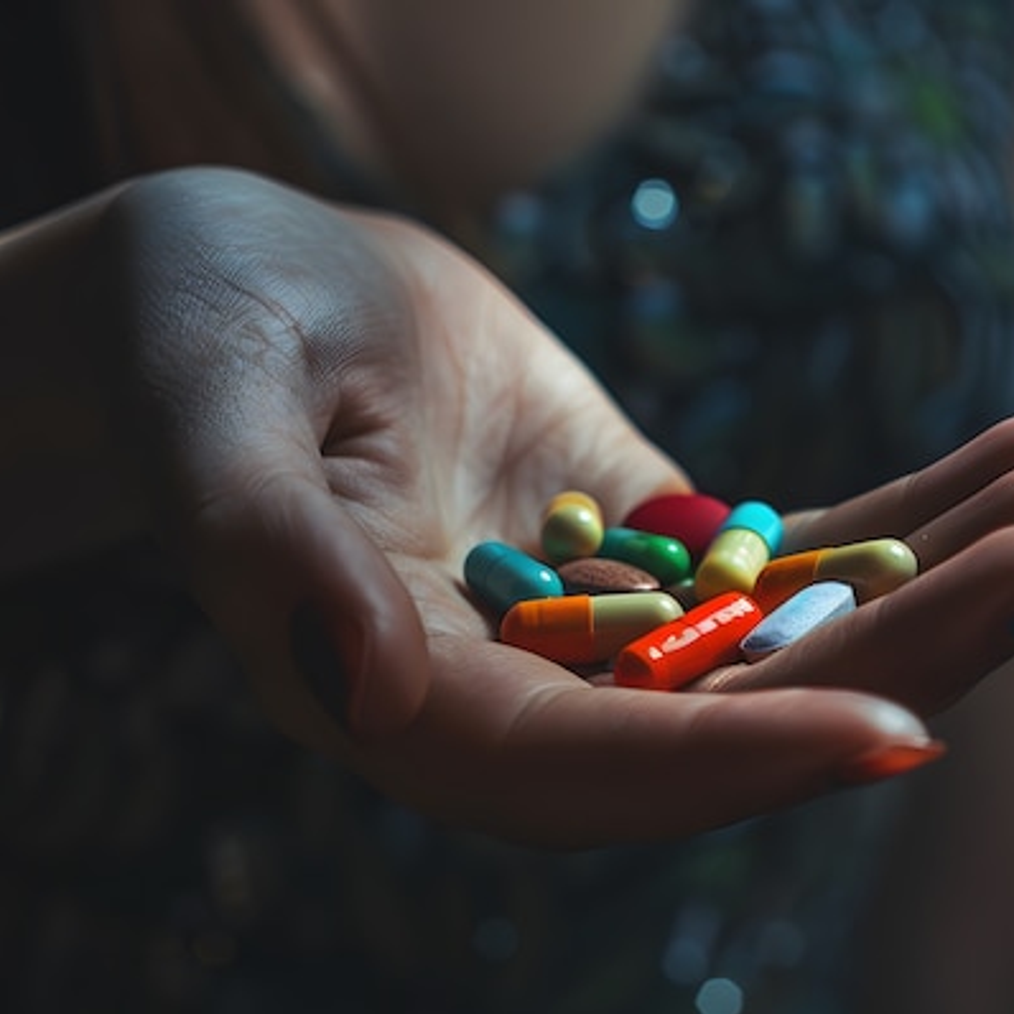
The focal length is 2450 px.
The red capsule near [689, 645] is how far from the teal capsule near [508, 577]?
3 centimeters.
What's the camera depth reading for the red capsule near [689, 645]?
27 centimeters.
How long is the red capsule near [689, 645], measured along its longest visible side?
2 centimeters.
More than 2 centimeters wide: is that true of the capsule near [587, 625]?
No.
